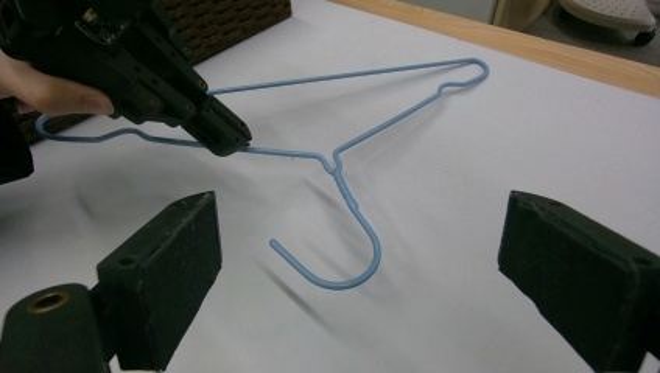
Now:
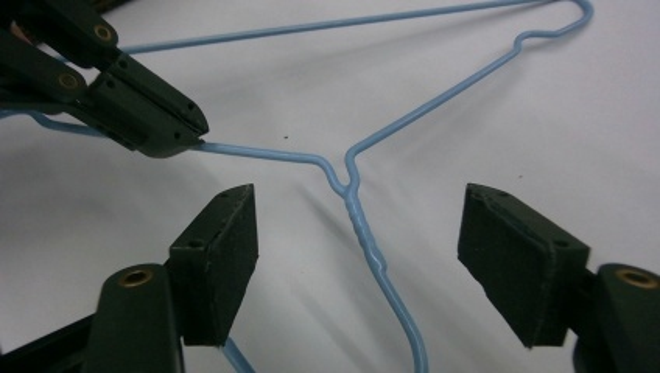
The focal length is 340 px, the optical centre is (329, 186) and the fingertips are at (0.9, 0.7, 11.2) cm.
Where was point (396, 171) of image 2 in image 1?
[364, 169]
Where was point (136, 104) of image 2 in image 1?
[215, 120]
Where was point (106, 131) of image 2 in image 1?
[200, 135]
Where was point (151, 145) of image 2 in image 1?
[221, 145]
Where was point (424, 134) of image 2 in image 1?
[382, 145]
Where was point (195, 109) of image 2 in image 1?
[244, 126]
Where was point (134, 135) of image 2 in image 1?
[213, 139]
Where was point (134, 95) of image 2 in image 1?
[214, 115]
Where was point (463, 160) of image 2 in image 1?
[407, 162]
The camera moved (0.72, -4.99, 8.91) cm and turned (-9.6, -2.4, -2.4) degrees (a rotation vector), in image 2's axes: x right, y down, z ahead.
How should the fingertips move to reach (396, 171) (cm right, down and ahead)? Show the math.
In image 1: (364, 169)
Lens distortion: small
Without the rotation = (364, 169) rotated by (9.6, 2.4, 2.4) degrees = (381, 112)
Shift in y = 112 - 171 = -59 px
Pixels from centre = 112 - 186 = -74 px
Depth = (focal length * move down - pixels from centre * move ahead) / shift = (340 * (-4.99) - (-74) * 8.91) / (-59) = (-1696.6 - (-659.34)) / (-59) = -1037.26 / (-59) = 17.6 cm
Right of the camera = (x - centre x) * depth / focal length = (396 - 329) * 17.6 / 340 = 3.5 cm
Down from the camera = (y - centre y) * depth / focal length = (171 - 186) * 17.6 / 340 = -0.8 cm
Offset = (right, down, depth) - fingertips = (3.5, -0.8, 17.6) - (0.9, 0.7, 11.2) = (2.6, -1.5, 6.4) cm
Between the fingers? no
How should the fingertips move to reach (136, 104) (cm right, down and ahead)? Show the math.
In image 1: (215, 120)
Lens distortion: small
Without the rotation = (215, 120) rotated by (9.6, 2.4, 2.4) degrees = (230, 55)
Shift in x = 230 - 136 = 94 px
Pixels from centre = 230 - 329 = -99 px
Depth = (focal length * move right - pixels from centre * move ahead) / shift = (340 * 0.72 - (-99) * 8.91) / 94 = (244.8 - (-882.09)) / 94 = 1126.89 / 94 = 12.0 cm
Right of the camera = (x - centre x) * depth / focal length = (136 - 329) * 12.0 / 340 = -6.8 cm
Down from the camera = (y - centre y) * depth / focal length = (104 - 186) * 12.0 / 340 = -2.9 cm
Offset = (right, down, depth) - fingertips = (-6.8, -2.9, 12.0) - (0.9, 0.7, 11.2) = (-7.7, -3.6, 0.8) cm
Between the fingers? no
